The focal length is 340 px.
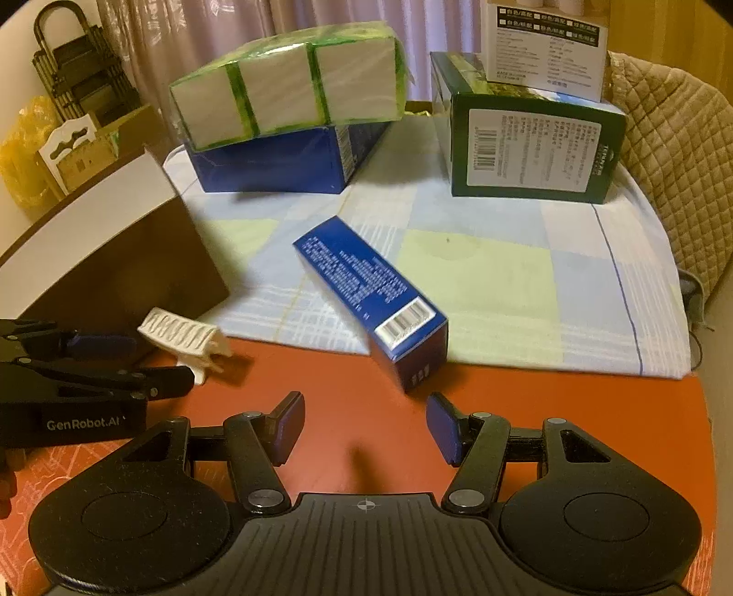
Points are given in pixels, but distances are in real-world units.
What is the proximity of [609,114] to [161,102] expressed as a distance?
191.7 centimetres

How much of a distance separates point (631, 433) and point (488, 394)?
11.8 cm

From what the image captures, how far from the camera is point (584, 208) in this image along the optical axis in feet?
1.085

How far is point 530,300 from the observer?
0.860 feet

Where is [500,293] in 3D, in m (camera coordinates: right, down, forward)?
(0.111, -0.019, 0.270)

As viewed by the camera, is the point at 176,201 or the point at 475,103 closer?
the point at 176,201

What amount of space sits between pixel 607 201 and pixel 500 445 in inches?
16.04

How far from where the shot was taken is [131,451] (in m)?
0.065

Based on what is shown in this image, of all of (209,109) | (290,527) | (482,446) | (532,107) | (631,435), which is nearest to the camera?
(290,527)

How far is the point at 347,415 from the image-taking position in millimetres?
227

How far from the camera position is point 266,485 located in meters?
0.062

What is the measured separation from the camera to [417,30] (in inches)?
36.06

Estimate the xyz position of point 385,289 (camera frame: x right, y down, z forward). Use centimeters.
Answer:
(1.1, -1.6, 20.1)

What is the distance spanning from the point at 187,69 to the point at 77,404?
1757 millimetres

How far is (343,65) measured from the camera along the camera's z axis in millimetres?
263

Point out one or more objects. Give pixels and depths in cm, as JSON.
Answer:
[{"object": "carton", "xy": [376, 299], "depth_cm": 19.8}]

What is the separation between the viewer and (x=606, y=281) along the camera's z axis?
10.38 inches

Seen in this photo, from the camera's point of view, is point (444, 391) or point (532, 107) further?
point (532, 107)
